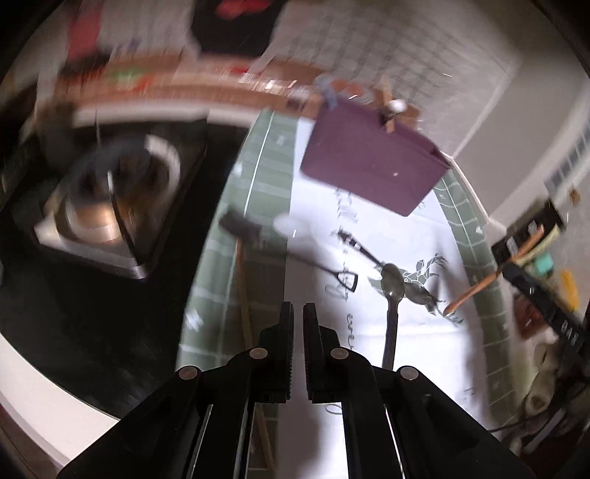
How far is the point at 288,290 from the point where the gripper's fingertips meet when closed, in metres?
0.077

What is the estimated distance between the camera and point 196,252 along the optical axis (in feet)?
0.642

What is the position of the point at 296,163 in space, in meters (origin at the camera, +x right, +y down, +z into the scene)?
(0.001, -0.123, 0.309)

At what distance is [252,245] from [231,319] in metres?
0.076

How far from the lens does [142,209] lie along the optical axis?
0.649 feet

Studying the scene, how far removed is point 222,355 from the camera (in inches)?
6.21

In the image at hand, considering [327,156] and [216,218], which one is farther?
[327,156]

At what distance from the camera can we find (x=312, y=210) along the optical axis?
26.9cm

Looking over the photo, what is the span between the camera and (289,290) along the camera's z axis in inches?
8.14

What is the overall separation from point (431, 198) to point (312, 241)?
0.982 feet

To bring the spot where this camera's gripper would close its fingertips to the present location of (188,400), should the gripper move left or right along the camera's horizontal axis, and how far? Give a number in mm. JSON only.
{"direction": "left", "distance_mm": 31}

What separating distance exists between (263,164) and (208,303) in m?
0.195

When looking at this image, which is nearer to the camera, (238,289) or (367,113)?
(238,289)

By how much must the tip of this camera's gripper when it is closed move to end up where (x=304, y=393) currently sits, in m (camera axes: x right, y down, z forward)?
(0.008, 0.084, 0.029)

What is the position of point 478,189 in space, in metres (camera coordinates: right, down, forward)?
(0.389, -0.126, 0.354)

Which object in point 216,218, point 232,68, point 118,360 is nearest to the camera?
point 118,360

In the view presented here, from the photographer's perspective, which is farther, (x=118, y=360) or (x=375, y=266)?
(x=375, y=266)

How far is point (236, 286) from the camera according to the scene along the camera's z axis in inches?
7.59

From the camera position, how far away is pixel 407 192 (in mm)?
281

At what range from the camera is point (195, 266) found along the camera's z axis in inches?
7.43

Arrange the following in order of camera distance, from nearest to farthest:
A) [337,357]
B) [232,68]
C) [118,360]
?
[337,357] < [118,360] < [232,68]

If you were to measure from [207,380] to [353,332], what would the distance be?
164mm

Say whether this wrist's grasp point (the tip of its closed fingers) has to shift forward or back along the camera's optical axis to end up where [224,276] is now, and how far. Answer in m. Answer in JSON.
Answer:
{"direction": "forward", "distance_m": 0.062}

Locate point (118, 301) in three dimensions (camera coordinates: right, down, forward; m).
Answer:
(-0.155, 0.045, 0.149)

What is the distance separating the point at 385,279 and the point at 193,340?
8.17 inches

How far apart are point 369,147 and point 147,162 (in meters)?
0.255

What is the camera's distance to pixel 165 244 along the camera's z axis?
19.0 centimetres
